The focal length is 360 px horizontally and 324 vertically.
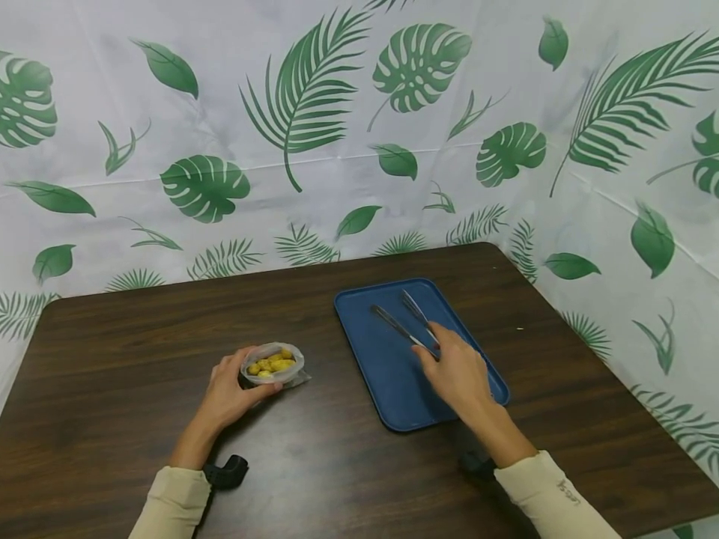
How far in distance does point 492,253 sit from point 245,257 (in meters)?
0.587

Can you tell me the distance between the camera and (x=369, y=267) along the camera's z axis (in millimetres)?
840

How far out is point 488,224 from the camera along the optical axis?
0.913m

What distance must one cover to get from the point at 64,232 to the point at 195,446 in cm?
47.1

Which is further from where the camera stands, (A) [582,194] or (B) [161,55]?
(A) [582,194]

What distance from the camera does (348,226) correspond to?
77.0cm

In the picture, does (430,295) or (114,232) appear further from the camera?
(430,295)

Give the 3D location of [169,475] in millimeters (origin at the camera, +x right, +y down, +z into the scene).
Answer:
(-233, 283, 414)

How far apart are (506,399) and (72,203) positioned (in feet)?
2.618

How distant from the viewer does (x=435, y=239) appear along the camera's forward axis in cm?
88.2

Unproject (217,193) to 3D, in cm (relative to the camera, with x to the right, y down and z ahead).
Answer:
(-25.6, -15.2, 61.8)

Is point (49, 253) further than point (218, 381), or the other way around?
point (49, 253)

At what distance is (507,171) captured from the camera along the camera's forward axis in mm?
810

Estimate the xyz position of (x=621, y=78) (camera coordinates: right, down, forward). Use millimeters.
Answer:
(367, -301, 564)

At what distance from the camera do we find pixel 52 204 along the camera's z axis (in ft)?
1.743

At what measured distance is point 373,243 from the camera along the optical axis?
2.719 feet

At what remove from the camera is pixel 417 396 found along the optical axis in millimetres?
600

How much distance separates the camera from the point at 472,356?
0.529 meters

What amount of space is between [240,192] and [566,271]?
0.637m

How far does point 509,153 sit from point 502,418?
1.858ft

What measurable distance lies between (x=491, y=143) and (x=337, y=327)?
0.499 meters
